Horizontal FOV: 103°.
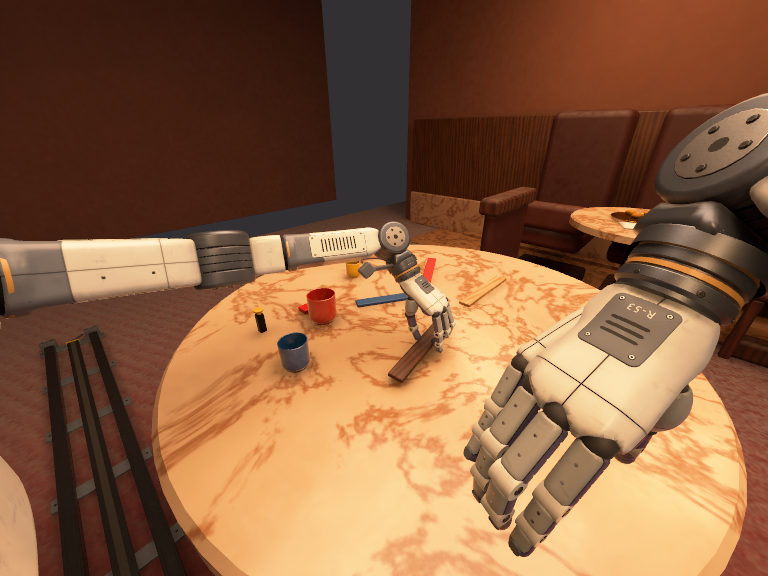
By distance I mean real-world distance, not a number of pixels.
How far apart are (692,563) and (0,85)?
522.6 cm

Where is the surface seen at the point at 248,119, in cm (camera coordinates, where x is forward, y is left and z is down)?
(451.9, 200.0, -248.7)

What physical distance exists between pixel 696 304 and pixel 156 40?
5.275 metres

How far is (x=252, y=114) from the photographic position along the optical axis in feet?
14.886

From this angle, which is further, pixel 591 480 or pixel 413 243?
pixel 413 243

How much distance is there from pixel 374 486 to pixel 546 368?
352mm

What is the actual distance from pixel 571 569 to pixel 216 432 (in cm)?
52.1

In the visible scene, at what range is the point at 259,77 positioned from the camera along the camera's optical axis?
445.3cm

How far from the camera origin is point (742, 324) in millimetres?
1710

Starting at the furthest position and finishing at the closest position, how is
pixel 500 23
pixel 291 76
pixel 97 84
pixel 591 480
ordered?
pixel 291 76, pixel 97 84, pixel 500 23, pixel 591 480

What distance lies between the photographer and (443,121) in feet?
12.149

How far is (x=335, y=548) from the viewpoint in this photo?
36.5 cm

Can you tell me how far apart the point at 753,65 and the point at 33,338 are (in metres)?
5.224

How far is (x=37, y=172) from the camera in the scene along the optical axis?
3.224 metres

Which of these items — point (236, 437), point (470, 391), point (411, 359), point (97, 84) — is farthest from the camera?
point (97, 84)

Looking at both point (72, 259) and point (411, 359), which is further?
point (411, 359)

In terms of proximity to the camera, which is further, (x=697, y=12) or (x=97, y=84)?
(x=97, y=84)

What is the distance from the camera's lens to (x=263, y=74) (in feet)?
14.692

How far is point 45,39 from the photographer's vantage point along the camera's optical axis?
3001 mm

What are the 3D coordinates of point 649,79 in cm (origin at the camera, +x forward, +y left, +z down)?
(246.3, -213.6, -167.7)

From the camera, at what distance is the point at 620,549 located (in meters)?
0.362

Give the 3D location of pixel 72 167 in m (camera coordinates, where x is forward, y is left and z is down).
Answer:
(3.394, 3.453, -1.336)

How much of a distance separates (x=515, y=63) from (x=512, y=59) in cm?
5.3
